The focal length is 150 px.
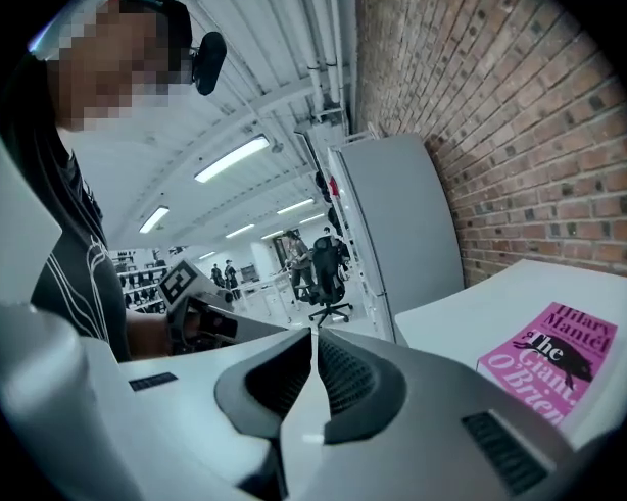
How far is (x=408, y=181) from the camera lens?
74.9cm

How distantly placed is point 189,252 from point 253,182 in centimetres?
317.0

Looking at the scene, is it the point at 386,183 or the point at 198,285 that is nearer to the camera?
the point at 198,285

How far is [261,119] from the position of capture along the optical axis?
1.630m

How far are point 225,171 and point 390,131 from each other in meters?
2.905

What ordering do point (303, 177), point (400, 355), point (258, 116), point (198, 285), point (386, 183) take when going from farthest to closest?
point (303, 177)
point (258, 116)
point (386, 183)
point (198, 285)
point (400, 355)

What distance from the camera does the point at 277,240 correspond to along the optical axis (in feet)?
13.002

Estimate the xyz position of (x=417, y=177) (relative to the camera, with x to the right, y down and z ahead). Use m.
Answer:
(0.597, -0.422, 0.739)

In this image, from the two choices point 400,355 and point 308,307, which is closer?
point 400,355

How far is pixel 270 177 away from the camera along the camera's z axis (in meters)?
3.441

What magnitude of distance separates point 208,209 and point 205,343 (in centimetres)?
473.6

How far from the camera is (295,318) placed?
2.586 m

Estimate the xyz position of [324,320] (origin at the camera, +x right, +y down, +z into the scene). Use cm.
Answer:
(16.3, 107.4, 222.8)

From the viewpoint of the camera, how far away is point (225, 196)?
3510mm

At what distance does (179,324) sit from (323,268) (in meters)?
1.874

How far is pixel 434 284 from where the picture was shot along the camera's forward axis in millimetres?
767

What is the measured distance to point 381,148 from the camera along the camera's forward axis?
0.754 meters

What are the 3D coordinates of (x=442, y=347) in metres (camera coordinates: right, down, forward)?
(0.288, 0.218, 0.250)

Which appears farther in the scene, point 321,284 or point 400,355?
point 321,284

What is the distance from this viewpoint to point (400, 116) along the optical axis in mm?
864

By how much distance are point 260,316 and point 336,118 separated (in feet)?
12.519

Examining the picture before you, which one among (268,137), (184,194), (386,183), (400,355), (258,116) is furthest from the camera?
(184,194)

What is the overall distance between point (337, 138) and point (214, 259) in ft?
14.495
